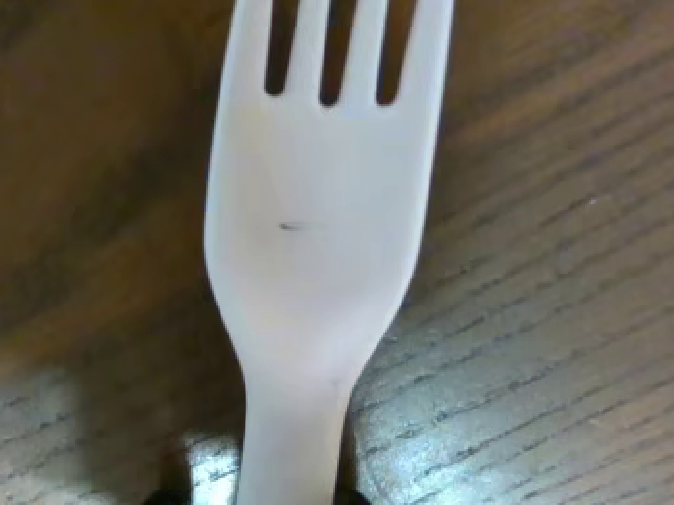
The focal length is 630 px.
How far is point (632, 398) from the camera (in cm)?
8.8
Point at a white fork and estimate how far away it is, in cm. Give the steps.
Position in the image: (322, 168)
Edges: (216, 296), (391, 319)
Span in pixels = √((391 - 216)² + (319 - 296)²) = 177 px
Real span ≈ 2.2 cm
Depth = focal length · real span / span in pixels = 630 · 2.2 / 177 = 7.8 cm
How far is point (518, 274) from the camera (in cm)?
8.2
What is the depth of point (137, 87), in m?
0.07
